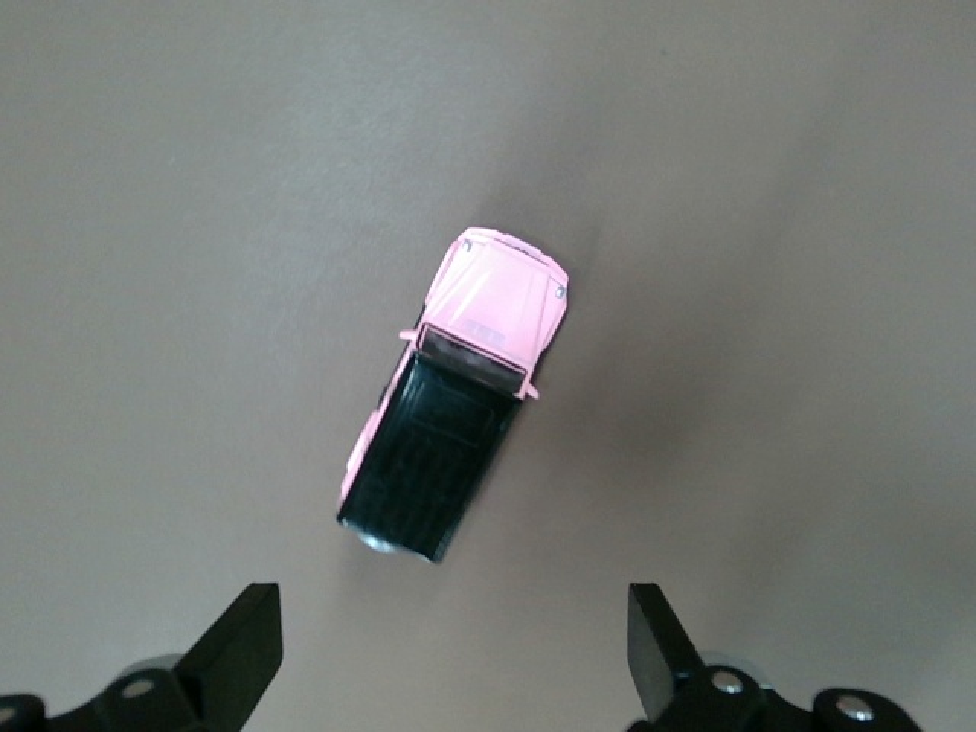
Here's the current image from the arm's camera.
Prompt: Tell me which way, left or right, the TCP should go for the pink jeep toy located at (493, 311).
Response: The pink jeep toy located at (493, 311)? right.

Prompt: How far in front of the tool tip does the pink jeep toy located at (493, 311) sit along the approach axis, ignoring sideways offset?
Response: 0.06 metres in the pointing direction.

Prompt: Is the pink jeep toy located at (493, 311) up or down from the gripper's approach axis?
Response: The gripper should go up.

